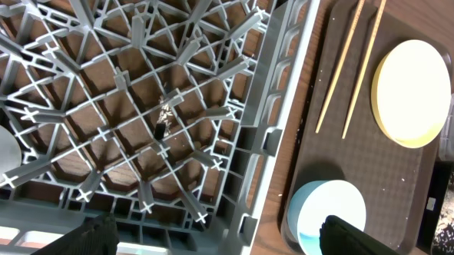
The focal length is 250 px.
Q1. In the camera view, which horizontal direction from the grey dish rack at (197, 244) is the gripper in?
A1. right

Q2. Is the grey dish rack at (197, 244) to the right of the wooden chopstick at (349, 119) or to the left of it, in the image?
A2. left

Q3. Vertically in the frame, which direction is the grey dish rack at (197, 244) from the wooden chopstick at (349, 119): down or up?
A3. down

